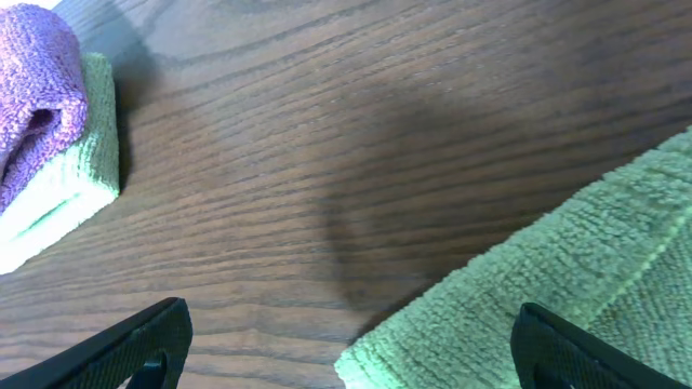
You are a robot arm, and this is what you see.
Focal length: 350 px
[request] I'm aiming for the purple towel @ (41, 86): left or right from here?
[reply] left
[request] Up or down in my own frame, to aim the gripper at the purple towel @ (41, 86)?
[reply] up
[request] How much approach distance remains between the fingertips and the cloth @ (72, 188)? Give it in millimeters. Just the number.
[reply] 107
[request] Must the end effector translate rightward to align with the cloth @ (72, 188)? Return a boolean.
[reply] false
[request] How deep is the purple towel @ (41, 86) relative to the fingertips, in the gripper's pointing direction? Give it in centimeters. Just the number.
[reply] 10.3
